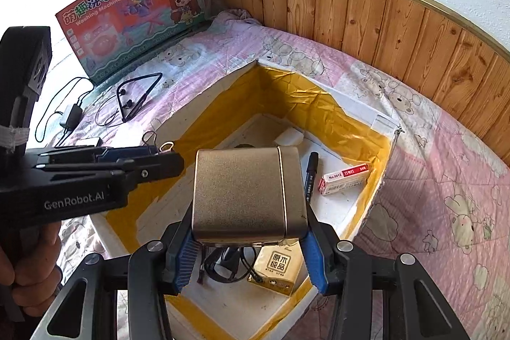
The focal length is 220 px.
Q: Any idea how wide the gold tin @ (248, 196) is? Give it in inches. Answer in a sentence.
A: Edge to edge, the gold tin @ (248, 196) spans 2.0 in.
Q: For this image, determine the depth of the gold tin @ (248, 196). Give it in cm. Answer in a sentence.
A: In this image, the depth of the gold tin @ (248, 196) is roughly 9.6 cm.
